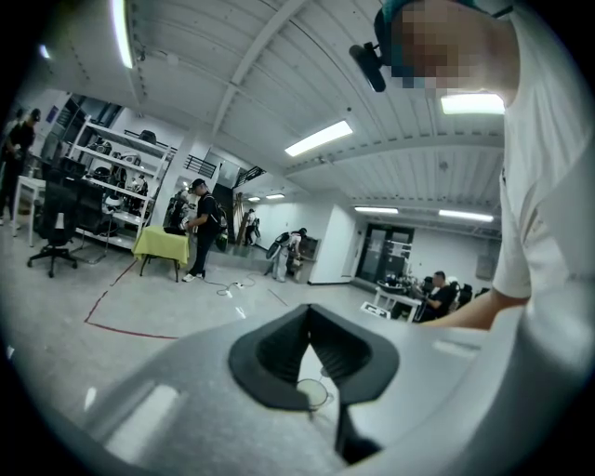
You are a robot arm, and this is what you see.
Between the spot at x=254, y=280 and the spot at x=376, y=152, the nearer to the camera turns out to be the spot at x=376, y=152.
The distance from the camera to the spot at x=367, y=249 exceeds that to the spot at x=252, y=282 by 8.2 ft.
Looking through the camera, the spot at x=432, y=233 is about 13.3 ft away.
Seen from the camera, the spot at x=389, y=263 lies at a depth of 15.9 ft.
Seen from the camera, the spot at x=310, y=279 lies at a depth of 13.5 ft.
A string stretched from the spot at x=310, y=279 to the spot at x=389, y=263 would measure 10.4 ft.
The distance from the spot at x=432, y=233 to the spot at x=254, y=280 is 20.0 ft.
